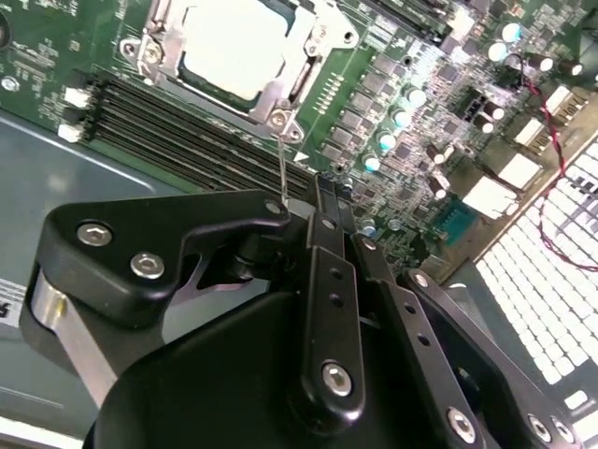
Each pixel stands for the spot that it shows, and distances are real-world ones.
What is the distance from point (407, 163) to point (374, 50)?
6.4 cm

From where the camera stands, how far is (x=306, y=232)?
11.5 centimetres

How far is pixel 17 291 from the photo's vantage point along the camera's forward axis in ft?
0.427

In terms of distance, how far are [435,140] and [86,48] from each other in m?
0.189

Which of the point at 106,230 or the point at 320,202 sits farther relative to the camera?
the point at 320,202

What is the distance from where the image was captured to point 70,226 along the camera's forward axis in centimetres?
7.1

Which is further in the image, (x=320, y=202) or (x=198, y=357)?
(x=320, y=202)

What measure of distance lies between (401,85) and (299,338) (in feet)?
0.527

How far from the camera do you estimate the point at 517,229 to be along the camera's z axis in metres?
0.186

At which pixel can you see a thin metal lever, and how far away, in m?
[282, 159], 0.210 m

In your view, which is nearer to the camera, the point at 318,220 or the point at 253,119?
the point at 318,220

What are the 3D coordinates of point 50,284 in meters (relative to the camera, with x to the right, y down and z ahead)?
(-0.048, 0.012, 0.071)

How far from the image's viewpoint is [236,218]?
9.9 cm

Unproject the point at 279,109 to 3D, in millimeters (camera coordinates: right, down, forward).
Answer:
(-9, -59, 193)

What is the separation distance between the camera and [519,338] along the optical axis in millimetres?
159

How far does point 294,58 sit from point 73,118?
0.378ft

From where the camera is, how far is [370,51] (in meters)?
0.183

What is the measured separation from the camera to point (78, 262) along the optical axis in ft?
0.218
